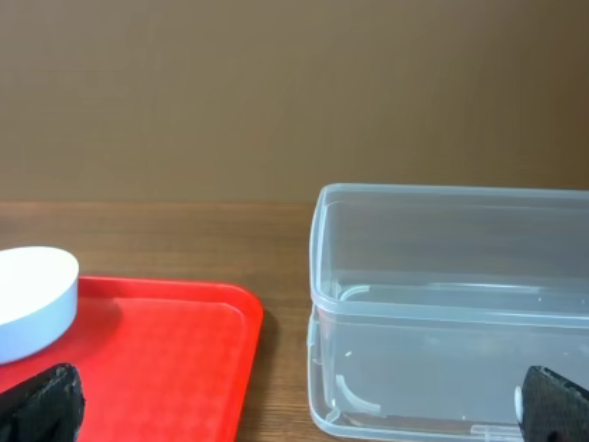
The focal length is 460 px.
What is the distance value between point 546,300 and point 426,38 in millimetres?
313

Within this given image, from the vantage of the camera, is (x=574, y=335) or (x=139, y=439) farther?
(x=139, y=439)

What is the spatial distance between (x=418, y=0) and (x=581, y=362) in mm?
408

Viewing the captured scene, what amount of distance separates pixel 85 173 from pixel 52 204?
6.2cm

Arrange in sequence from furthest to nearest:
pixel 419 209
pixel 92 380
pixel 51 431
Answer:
pixel 419 209
pixel 92 380
pixel 51 431

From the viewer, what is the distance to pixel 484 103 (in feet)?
1.81

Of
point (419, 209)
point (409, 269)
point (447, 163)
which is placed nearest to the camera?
point (419, 209)

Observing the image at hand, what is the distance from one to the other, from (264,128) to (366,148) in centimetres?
13.3

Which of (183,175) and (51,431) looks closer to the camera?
(51,431)

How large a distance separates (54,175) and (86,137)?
7.9 cm

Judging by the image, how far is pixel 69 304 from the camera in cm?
36.9

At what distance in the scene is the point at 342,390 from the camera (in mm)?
324

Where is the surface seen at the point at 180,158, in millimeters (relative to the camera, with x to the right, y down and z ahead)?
(-151, -83, 609)

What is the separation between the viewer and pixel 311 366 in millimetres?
345

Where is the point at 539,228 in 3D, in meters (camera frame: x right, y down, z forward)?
(0.224, 0.007, 0.412)

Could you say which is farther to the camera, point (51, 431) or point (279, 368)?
point (279, 368)

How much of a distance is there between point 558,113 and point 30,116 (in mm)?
670

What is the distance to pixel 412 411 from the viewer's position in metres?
0.31

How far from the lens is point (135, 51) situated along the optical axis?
54.8 cm

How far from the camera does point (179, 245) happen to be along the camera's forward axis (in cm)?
52.6

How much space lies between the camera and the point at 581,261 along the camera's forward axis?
42.1cm

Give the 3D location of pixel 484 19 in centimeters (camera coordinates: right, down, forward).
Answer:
(21.4, -22.8, 50.8)

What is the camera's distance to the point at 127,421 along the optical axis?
308 mm
